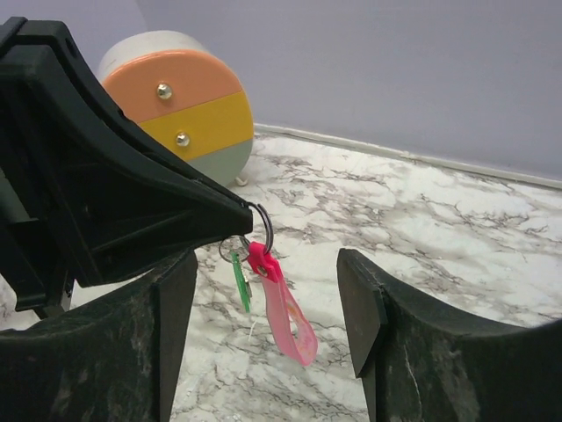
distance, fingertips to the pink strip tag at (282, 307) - 2.4in.
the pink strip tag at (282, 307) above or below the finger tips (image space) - Below.
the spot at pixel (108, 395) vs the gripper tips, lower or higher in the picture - Lower.
